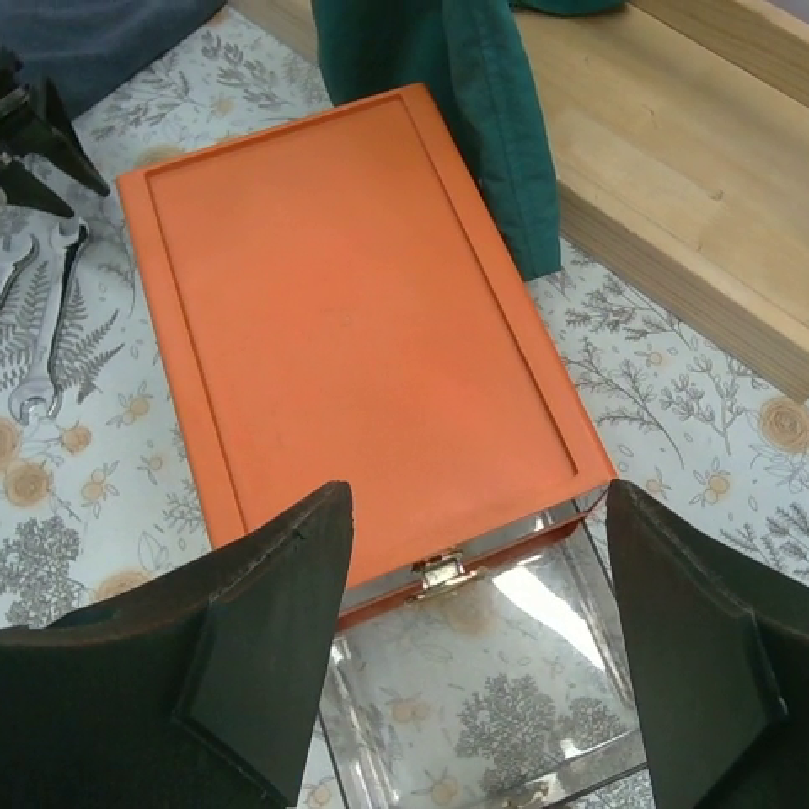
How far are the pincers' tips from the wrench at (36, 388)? 420 mm.
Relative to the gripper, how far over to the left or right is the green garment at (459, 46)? Left by 11 mm.
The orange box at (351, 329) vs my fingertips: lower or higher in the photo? Higher.
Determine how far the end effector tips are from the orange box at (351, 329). 168 mm.
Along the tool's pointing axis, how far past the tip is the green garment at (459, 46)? 235 mm.
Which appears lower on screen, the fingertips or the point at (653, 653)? The point at (653, 653).
